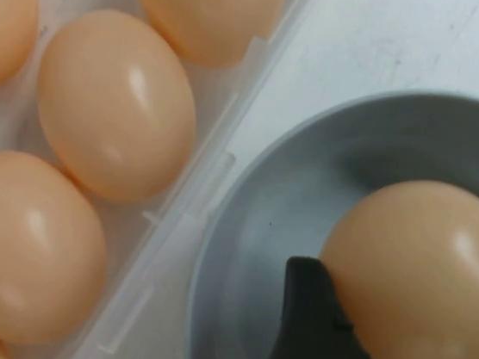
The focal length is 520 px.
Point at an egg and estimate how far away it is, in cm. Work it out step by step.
Position in the image: (26, 264)
Edges: (25, 154), (25, 343)
Size in the image = 343 - 154 = 189 px
Actual size ≈ 5.3 cm
Distance = focal length × actual size / size in the image = 520 × 5.3 / 189 = 14.6 cm
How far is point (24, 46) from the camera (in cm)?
16.1
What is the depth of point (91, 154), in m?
0.143
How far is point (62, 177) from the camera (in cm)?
15.3
